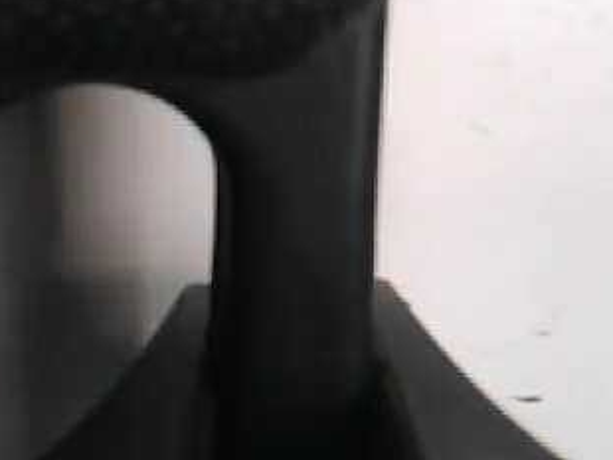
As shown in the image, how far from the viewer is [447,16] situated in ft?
0.469

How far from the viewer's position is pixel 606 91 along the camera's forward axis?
153mm

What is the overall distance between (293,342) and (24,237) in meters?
0.060

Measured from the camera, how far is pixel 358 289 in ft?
0.303

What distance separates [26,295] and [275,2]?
3.36 inches

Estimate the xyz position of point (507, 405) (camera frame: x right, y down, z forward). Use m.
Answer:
(0.033, 0.029, 0.166)

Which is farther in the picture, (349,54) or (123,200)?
(123,200)

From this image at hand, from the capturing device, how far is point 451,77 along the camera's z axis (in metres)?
0.146

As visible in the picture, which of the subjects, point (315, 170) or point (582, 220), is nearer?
point (315, 170)

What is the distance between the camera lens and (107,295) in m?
0.143

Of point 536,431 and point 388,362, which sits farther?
point 536,431

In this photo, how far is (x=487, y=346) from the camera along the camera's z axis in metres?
0.162

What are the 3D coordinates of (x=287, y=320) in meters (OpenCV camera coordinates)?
(-0.002, 0.008, 0.091)

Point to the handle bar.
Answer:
[293, 297]

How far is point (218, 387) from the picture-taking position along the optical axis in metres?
0.093

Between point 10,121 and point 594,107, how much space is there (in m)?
0.088

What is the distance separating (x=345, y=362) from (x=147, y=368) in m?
0.019

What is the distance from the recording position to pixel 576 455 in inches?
6.77
